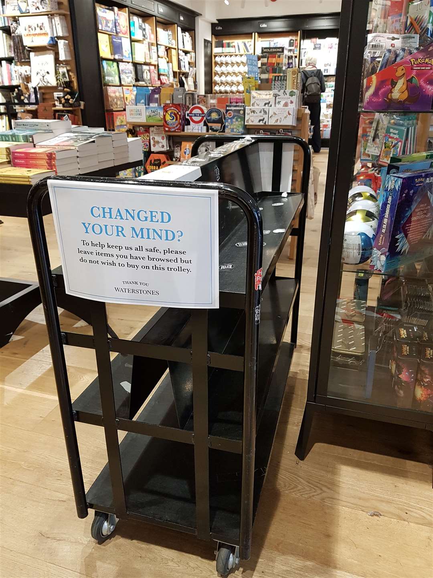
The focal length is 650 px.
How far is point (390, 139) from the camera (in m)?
2.554
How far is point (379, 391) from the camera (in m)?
2.632
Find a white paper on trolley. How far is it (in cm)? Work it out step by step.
Pixel: (138, 242)
Opposite edges: (55, 221), (218, 263)
Span in pixels = sqrt((218 - 55)**2 + (263 - 221)**2) = 168 px
Physical span ~ 47.4 cm
Distance from the camera = focal length * physical span / span in pixels = 650 * 47.4 / 168 = 183.4 cm
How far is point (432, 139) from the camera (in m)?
2.508
